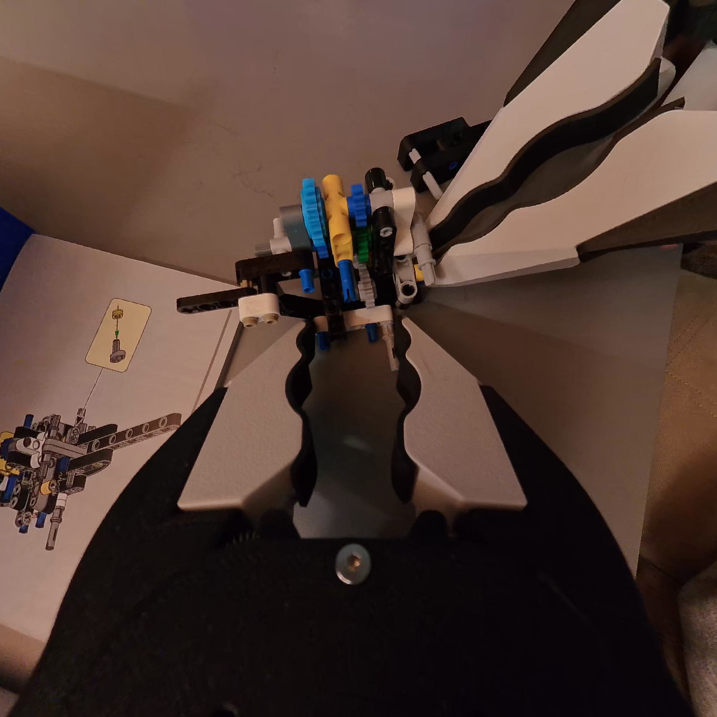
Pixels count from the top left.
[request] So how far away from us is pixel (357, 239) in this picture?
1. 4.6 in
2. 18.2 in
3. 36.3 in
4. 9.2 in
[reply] 1.
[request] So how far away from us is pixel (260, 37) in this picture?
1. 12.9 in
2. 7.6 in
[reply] 2.
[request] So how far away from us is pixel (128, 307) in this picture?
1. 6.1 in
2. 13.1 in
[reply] 1.
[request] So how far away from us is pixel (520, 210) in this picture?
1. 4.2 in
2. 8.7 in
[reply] 1.
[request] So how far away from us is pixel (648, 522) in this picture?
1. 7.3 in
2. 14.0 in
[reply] 1.
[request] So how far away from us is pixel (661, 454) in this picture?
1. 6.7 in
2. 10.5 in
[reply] 1.
